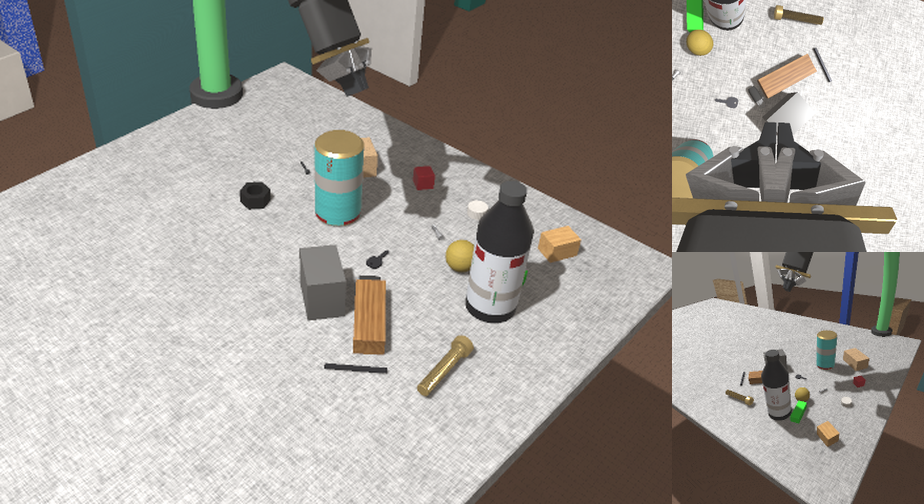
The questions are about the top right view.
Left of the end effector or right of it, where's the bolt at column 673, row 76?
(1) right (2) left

2

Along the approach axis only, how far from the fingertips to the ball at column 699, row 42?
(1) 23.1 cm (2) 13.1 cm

1

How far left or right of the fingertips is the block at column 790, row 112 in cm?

Right by 1.7 cm.

